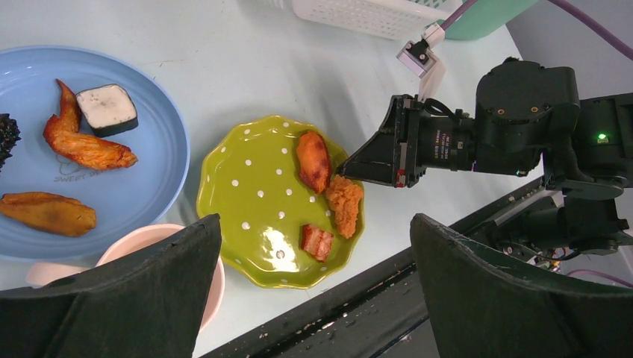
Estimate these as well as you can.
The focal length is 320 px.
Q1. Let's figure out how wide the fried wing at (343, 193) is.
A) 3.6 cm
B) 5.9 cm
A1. A

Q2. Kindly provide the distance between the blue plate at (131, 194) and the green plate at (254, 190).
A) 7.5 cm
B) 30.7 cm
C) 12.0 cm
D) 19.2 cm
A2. C

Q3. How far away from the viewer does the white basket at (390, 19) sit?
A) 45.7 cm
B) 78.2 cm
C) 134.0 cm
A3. A

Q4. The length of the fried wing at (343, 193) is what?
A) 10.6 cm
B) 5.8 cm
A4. B

